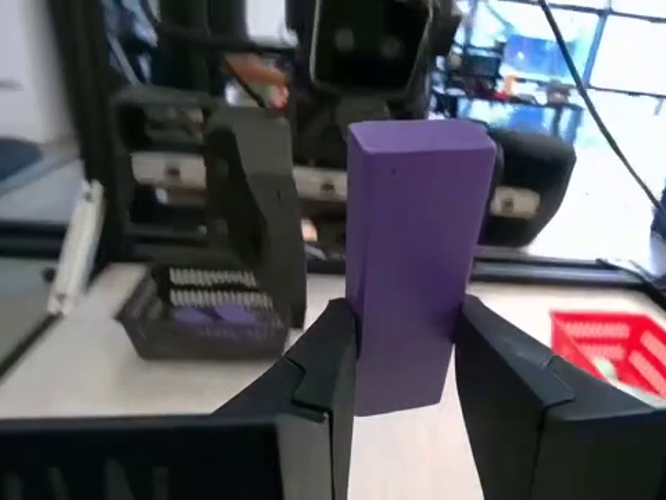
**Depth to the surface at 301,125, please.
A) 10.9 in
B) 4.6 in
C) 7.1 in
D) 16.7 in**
C) 7.1 in

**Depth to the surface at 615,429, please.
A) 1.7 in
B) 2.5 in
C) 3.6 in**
A) 1.7 in

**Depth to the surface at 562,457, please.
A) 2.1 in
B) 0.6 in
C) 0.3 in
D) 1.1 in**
A) 2.1 in

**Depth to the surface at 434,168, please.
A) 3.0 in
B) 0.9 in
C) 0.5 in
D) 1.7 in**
A) 3.0 in

